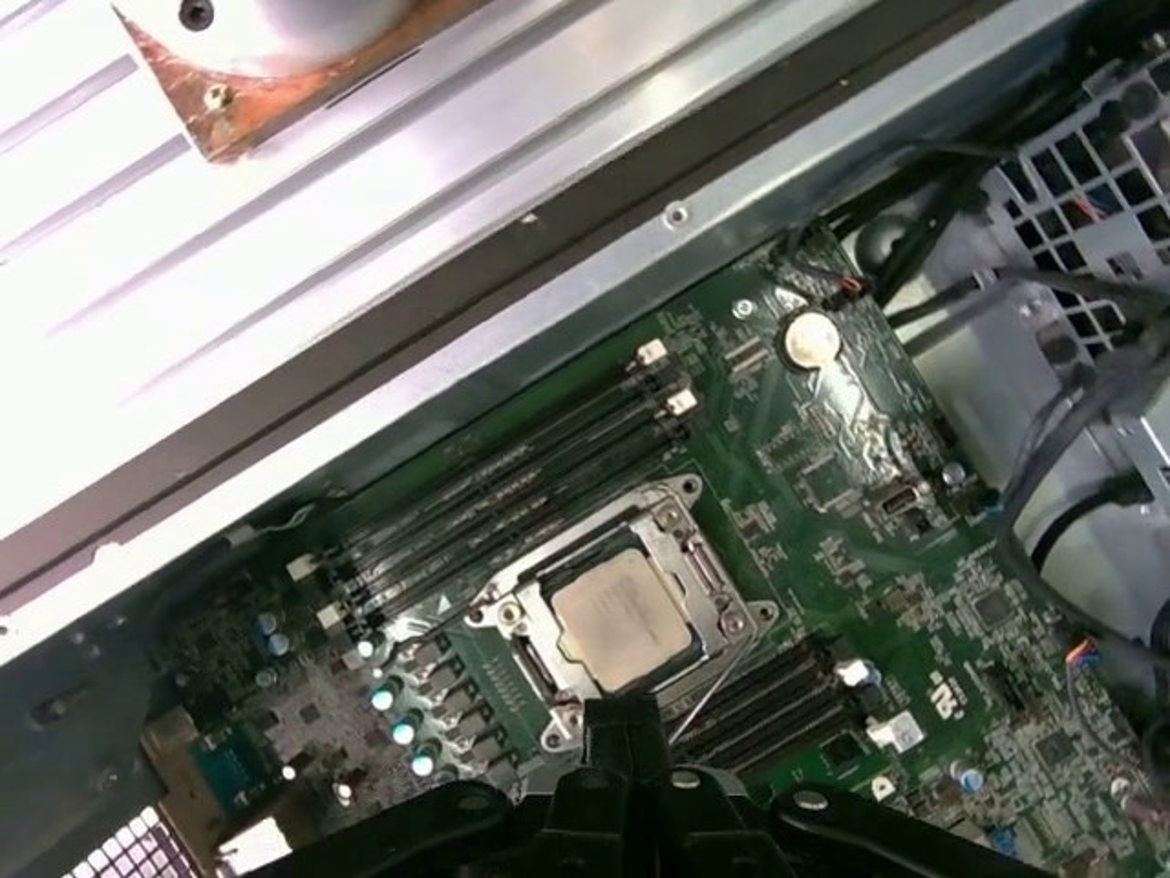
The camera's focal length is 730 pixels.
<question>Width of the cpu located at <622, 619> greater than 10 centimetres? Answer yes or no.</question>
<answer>No</answer>
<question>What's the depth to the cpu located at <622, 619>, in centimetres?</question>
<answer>26.5 centimetres</answer>
